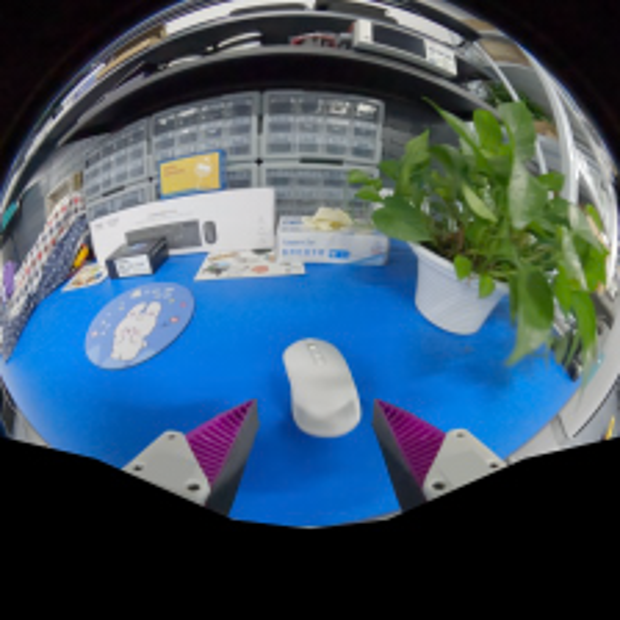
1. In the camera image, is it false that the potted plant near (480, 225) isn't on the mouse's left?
no
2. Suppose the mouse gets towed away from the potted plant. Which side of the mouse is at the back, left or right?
right
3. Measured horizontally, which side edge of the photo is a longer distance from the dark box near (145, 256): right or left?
right
